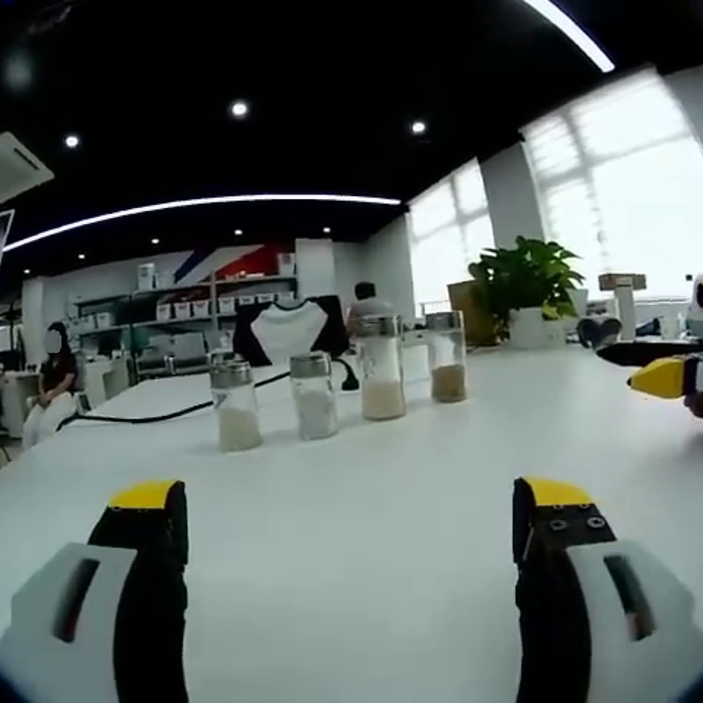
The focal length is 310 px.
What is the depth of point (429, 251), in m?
3.855
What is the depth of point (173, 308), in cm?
432.9
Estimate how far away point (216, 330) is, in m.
4.522
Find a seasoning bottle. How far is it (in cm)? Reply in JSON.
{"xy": [311, 380], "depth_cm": 30.2}
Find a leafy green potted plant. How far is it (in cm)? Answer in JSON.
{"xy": [526, 281], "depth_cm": 79.0}
